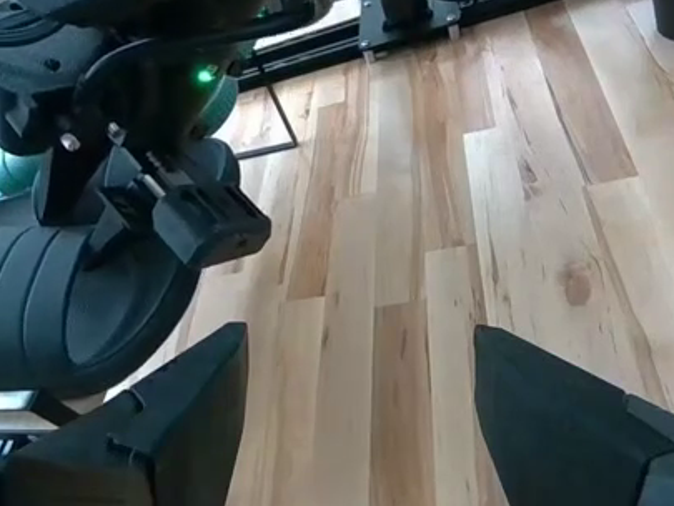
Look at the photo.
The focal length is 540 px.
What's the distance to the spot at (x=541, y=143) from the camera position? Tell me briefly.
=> The spot at (x=541, y=143) sits about 51.6 cm away.
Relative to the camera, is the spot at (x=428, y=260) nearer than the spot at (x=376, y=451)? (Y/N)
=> N
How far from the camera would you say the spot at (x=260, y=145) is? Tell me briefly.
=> The depth is 67.6 cm.
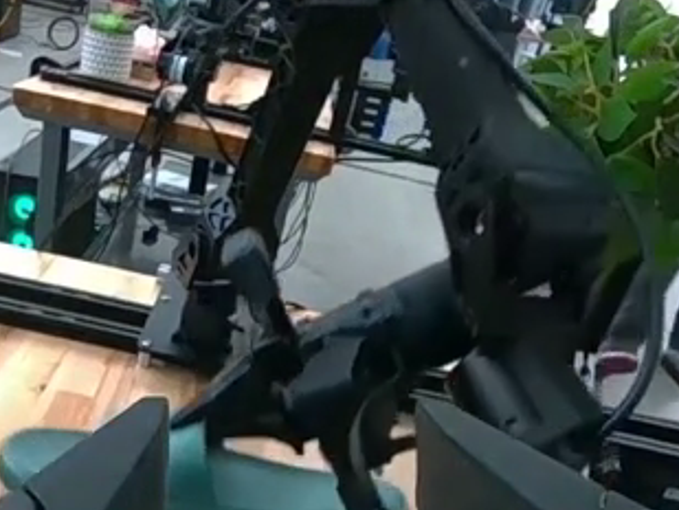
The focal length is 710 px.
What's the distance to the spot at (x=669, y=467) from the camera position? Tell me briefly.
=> The spot at (x=669, y=467) sits about 81.0 cm away.
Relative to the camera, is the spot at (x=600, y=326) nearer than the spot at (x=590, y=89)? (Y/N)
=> Y
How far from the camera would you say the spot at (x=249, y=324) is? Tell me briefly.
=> The depth is 76.7 cm.
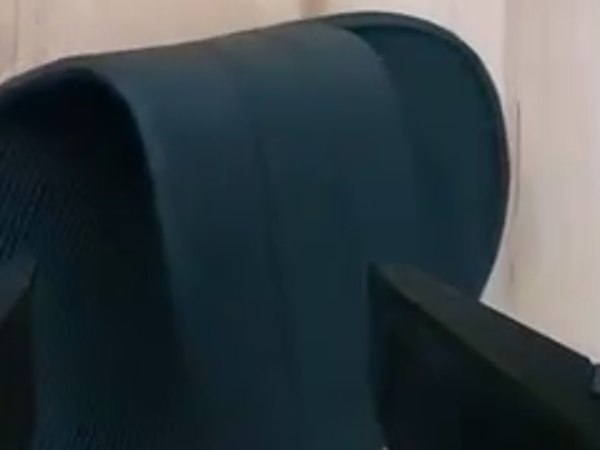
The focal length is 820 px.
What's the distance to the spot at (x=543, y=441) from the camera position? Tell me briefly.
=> The spot at (x=543, y=441) sits about 7.1 cm away.
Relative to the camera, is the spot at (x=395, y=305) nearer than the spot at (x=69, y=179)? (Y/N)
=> Y
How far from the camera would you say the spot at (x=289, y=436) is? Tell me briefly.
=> The depth is 17.6 cm.
